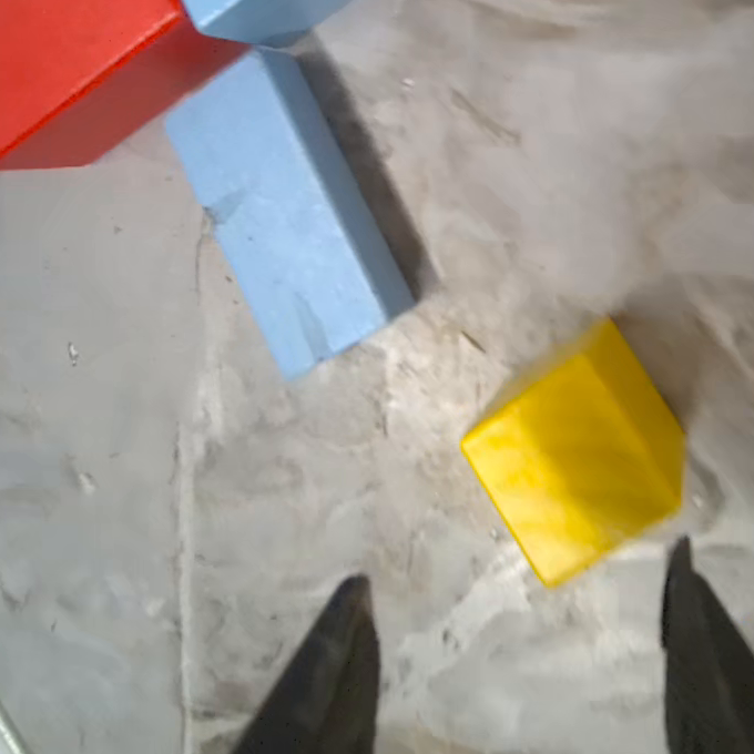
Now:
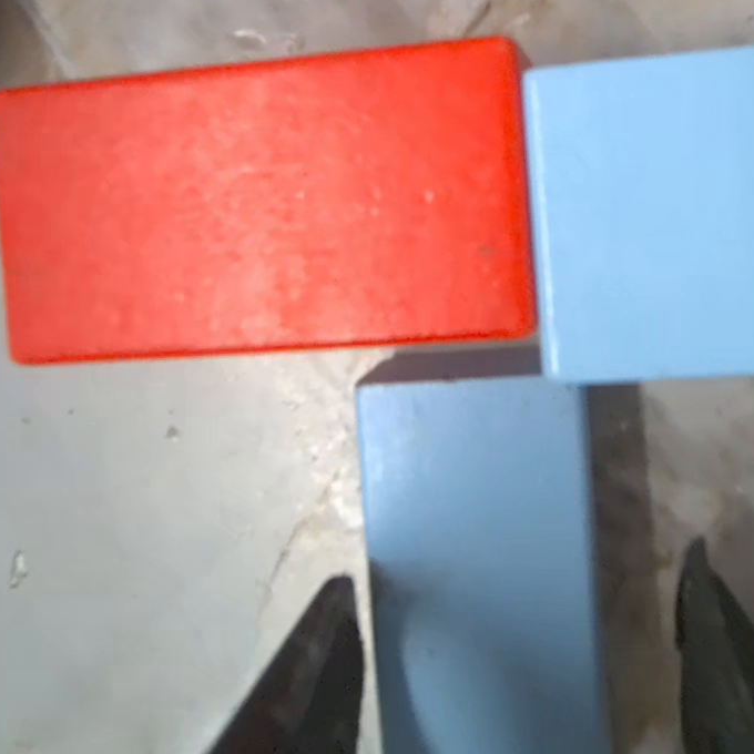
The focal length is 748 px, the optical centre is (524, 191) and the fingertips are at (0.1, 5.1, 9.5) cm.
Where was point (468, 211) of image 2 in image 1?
out of view
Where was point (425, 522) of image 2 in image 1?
[221, 173]
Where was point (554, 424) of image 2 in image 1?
[255, 79]
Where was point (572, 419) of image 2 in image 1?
[264, 72]
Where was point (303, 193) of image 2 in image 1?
[63, 8]
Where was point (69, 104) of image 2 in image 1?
out of view
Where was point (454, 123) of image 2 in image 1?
out of view
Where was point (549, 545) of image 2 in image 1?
[279, 145]
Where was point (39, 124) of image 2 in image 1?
out of view
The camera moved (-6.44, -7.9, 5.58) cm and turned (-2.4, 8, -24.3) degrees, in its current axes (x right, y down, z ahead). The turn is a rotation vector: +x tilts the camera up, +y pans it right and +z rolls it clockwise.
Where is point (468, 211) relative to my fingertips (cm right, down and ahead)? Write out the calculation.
Same point in image 1: out of view, so can't triangulate
Estimated depth: about 7.6 cm
Right of the camera = (x - centre x) * depth / focal length = (468 - 524) * 7.6 / 748 = -0.6 cm
Down from the camera = (y - centre y) * depth / focal length = (211 - 191) * 7.6 / 748 = 0.2 cm
From the fingertips = (right, down, depth) - fingertips = (-0.6, 0.2, 7.6) - (0.1, 5.1, 9.5) = (-0.7, -4.9, -1.9) cm
Between the fingers? no
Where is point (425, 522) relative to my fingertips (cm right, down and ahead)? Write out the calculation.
Same point in image 1: (221, 173)
Lens distortion: small
Corrected for the turn = (221, 173) rotated by (2.4, -8, 24.3) degrees = (137, -15)
Parallax in y = -15 - 522 = -537 px
Pixels from centre = -15 - 191 = -206 px
Depth = (focal length * move down - pixels from centre * move ahead) / parallax = (748 * (-7.9) - (-206) * 5.58) / (-537) = (-5909.2 - (-1149.48)) / (-537) = -4759.72 / (-537) = 8.9 cm
Right of the camera: about -1.2 cm
Down from the camera: about 3.7 cm
From the fingertips = (right, down, depth) - fingertips = (-1.2, 3.7, 8.9) - (0.1, 5.1, 9.5) = (-1.3, -1.4, -0.6) cm
Between the fingers? maybe
